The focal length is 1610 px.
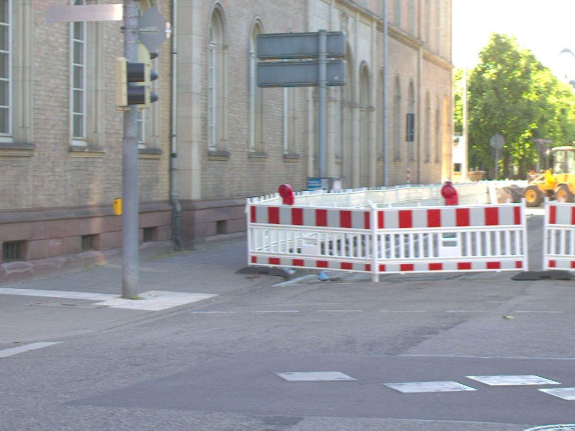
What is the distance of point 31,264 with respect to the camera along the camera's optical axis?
2129 cm

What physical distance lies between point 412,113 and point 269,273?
30.4 m

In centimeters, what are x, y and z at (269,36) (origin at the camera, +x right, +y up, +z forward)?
(-37, 376, 3411)

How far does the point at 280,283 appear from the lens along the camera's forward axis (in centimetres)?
2284

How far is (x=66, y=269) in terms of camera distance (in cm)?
2245

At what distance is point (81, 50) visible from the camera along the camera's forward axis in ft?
76.4

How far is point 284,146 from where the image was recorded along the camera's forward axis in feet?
114

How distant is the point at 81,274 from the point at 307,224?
11.0ft

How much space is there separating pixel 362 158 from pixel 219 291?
78.9ft

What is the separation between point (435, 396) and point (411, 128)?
141ft

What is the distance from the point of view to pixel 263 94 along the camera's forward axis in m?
32.9

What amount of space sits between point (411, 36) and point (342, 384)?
137 feet

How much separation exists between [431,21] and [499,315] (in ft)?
133

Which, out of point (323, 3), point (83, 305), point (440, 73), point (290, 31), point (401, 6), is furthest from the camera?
point (440, 73)

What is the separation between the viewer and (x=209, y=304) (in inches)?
752

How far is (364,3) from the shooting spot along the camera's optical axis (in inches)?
1707

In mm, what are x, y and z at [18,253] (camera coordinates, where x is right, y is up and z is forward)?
(-3525, -495, 21095)

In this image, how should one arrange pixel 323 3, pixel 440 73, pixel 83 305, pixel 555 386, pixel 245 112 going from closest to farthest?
pixel 555 386 → pixel 83 305 → pixel 245 112 → pixel 323 3 → pixel 440 73

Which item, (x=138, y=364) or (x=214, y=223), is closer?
(x=138, y=364)

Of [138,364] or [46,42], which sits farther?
[46,42]

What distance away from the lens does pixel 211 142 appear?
1135 inches

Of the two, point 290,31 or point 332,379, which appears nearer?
point 332,379

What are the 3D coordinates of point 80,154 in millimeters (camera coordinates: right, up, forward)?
(-2998, 878, 23307)
